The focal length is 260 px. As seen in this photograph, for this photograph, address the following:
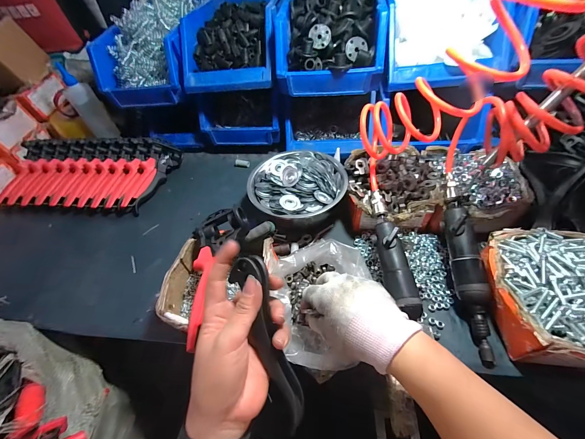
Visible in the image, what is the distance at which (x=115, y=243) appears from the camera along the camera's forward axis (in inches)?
20.26

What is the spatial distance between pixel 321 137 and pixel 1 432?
64.4 cm

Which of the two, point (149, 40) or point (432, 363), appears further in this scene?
point (149, 40)

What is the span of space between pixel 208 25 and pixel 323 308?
0.661m

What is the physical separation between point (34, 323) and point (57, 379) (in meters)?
0.106

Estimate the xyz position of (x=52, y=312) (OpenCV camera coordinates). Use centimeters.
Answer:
(-40.8, 15.8, 43.5)

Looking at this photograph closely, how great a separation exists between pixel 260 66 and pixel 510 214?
0.531 m

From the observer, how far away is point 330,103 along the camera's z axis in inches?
24.81

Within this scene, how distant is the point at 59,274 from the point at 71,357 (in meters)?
0.148

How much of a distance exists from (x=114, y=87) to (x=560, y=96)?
0.808 m

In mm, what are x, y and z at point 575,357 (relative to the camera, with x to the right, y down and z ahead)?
(298, 145, 269)

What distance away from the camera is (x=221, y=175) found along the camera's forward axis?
644 millimetres

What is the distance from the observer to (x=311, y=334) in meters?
0.321

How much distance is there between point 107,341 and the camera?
0.471 meters

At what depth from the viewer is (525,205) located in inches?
15.55

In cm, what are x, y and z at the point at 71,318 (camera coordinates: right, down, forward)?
(-37.7, 16.9, 43.7)

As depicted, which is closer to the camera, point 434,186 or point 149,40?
point 434,186

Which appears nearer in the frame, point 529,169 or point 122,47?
point 529,169

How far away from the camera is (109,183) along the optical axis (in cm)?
59.4

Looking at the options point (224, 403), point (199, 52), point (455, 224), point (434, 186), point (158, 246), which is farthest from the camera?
point (199, 52)

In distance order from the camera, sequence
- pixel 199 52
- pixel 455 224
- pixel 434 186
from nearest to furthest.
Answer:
pixel 455 224, pixel 434 186, pixel 199 52

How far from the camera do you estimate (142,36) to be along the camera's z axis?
0.579 metres

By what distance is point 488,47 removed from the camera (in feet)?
1.483
